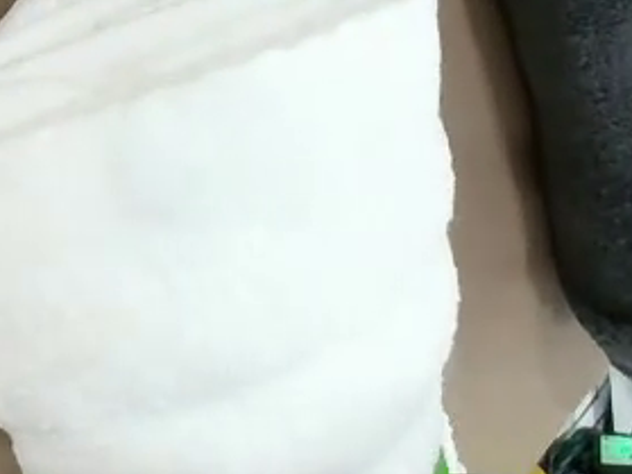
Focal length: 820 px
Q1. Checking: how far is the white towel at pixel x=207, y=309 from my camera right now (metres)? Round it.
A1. 0.09 metres

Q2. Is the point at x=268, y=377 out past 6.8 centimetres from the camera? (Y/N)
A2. Y

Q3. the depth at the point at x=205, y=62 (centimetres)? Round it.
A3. 8 centimetres

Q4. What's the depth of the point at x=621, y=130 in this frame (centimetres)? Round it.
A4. 21 centimetres

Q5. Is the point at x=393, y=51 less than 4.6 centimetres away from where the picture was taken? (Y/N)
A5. N

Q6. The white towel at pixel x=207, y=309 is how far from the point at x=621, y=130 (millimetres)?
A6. 156 millimetres

